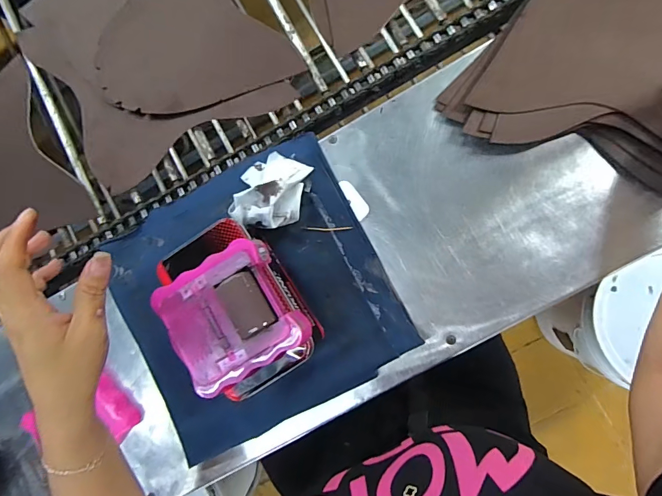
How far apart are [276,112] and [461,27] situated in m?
0.255

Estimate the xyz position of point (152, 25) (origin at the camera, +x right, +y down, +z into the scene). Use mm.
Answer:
(-248, -309, 548)

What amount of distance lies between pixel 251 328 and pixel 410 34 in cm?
40.8

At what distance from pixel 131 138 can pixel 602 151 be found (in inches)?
23.07

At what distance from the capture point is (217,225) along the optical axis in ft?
1.283

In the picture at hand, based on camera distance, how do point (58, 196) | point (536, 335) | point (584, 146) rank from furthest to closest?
1. point (536, 335)
2. point (58, 196)
3. point (584, 146)

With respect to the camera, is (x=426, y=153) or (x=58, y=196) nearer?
(x=426, y=153)

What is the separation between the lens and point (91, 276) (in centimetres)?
29.1

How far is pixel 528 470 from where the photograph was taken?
258 mm

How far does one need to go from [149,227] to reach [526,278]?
452 millimetres

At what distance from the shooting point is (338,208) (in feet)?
1.539

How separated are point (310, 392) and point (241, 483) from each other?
63.4 cm

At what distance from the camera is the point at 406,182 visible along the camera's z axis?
0.466m

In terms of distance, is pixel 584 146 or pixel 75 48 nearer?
pixel 584 146

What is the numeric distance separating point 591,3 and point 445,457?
1.640 feet

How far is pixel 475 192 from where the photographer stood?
17.95 inches

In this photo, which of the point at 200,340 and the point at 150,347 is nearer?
the point at 200,340

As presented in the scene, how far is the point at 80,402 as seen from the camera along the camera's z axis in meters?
0.290

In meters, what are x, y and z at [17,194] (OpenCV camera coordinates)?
(-0.542, -0.093, 0.682)

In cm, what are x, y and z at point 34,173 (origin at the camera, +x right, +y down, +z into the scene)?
(-52.9, -13.3, 70.3)

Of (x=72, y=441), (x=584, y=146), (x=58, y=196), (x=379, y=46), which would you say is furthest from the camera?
(x=58, y=196)

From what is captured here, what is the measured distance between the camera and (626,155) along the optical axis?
42.9 centimetres

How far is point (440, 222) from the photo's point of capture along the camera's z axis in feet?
1.505
